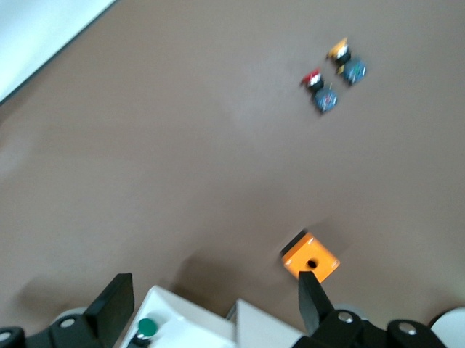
Need depth of the orange box located at (304, 254) from the camera. (Unit: mm) No need to be exact. Answer in JSON. Answer: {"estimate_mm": 535}
lateral delta fingertips to the orange box located at (304, 254)
(Unit: mm) No need to be exact. Answer in JSON. Count right as positive. Answer: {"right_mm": 147}
